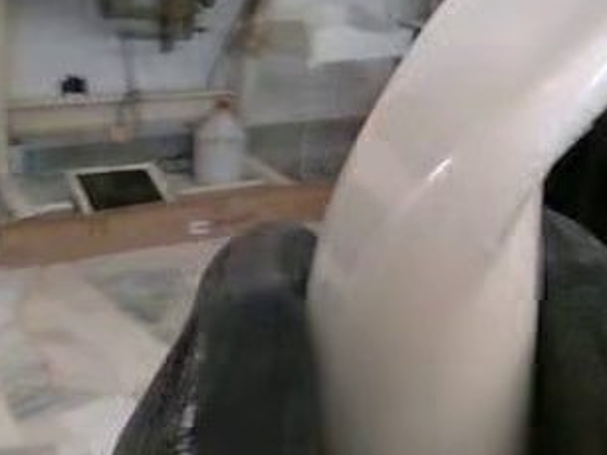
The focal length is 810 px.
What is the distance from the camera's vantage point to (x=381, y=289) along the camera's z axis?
0.209ft

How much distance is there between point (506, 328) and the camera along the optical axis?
64mm

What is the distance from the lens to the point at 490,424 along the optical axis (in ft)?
0.22

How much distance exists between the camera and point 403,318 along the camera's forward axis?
0.06 metres

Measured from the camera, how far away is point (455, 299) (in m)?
0.06

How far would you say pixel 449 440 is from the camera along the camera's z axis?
0.222 feet

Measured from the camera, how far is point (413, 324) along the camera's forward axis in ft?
0.21

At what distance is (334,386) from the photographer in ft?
0.23

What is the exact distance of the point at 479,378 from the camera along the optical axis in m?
0.07
